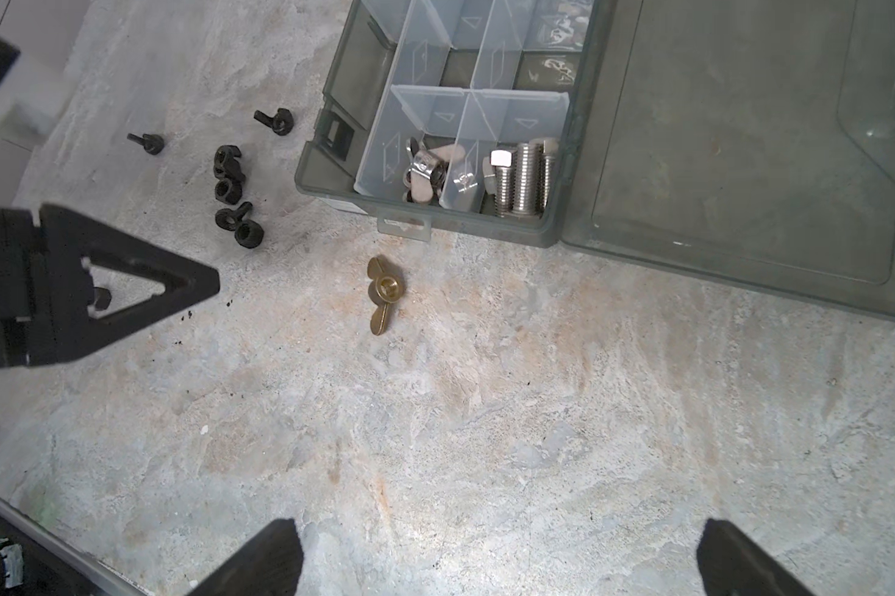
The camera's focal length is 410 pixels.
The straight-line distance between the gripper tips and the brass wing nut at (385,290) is 24 centimetres.
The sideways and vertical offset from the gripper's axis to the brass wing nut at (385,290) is 8 centimetres left and 4 centimetres down.
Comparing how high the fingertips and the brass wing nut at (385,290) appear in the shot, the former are lower.
